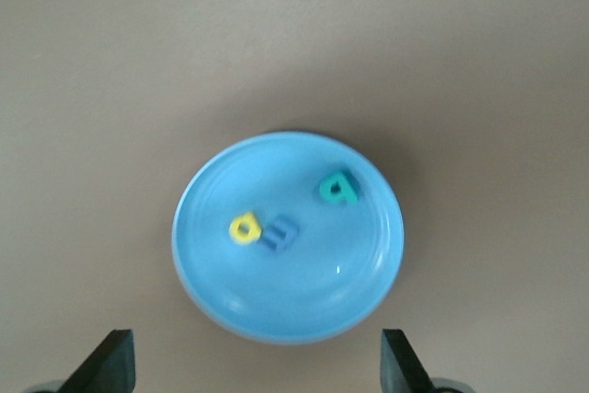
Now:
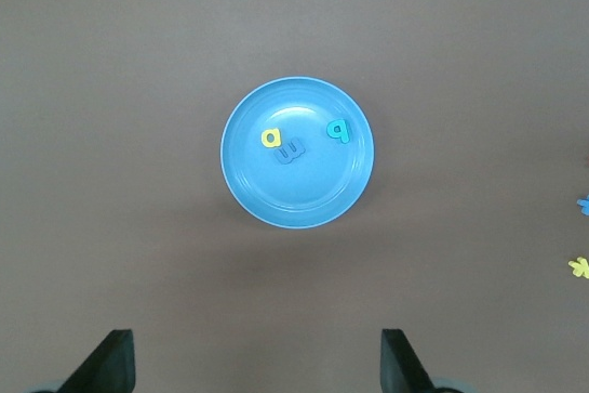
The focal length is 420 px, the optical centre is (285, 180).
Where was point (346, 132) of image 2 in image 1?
[351, 190]
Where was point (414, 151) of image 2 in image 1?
[461, 181]
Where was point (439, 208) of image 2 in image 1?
[519, 247]
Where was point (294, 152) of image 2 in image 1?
[284, 237]
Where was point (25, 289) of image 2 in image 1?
out of view
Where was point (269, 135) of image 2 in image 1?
[241, 226]
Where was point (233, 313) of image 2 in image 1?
out of view
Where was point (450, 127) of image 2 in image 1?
[509, 130]
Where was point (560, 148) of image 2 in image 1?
out of view
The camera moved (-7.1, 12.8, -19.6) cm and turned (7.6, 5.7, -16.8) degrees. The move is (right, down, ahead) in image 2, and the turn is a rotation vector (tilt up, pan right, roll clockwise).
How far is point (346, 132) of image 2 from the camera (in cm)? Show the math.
Match in image 1: (351, 190)
Lens distortion: small
With the camera's turn undone = (351, 190) rotated by (-7.6, -5.7, 16.8) degrees = (296, 258)
Shift in y = 258 - 132 = 126 px
Pixels from centre = 258 - 180 = 78 px
Depth = (focal length * move down - pixels from centre * move ahead) / shift = (420 * 12.8 - 78 * (-19.6)) / 126 = (5376 - (-1528.8)) / 126 = 6904.8 / 126 = 54.8 cm
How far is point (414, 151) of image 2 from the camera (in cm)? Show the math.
Match in image 1: (461, 181)
Lens distortion: small
With the camera's turn undone = (461, 181) rotated by (-7.6, -5.7, 16.8) degrees = (401, 279)
Shift in y = 279 - 151 = 128 px
Pixels from centre = 279 - 180 = 99 px
Depth = (focal length * move down - pixels from centre * move ahead) / shift = (420 * 12.8 - 99 * (-19.6)) / 128 = (5376 - (-1940.4)) / 128 = 7316.4 / 128 = 57.2 cm
